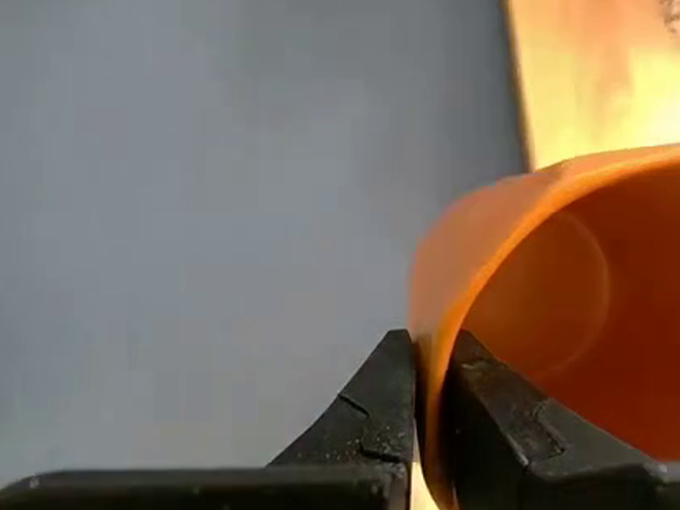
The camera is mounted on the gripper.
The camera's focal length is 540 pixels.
the spot at pixel (112, 384) depth from viewpoint = 343 millimetres
nearer of the spot at pixel (68, 217) and the spot at pixel (506, 369) = the spot at pixel (506, 369)
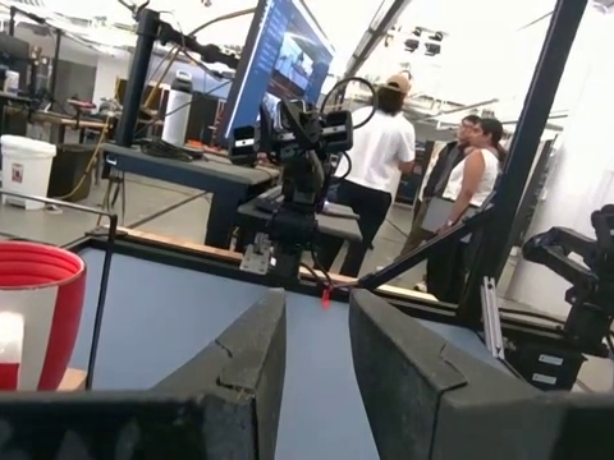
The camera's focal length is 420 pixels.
the spot at pixel (567, 346) depth from viewpoint = 781 millimetres
nearer of the spot at pixel (143, 41) and the spot at pixel (596, 37) = the spot at pixel (143, 41)
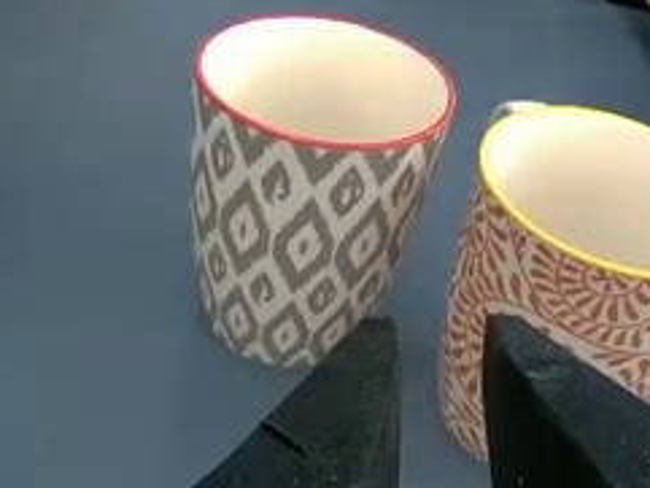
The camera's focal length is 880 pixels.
the spot at pixel (346, 359) depth from viewpoint = 91 millimetres
nearer of the spot at pixel (168, 160) and the spot at pixel (381, 335) = the spot at pixel (381, 335)
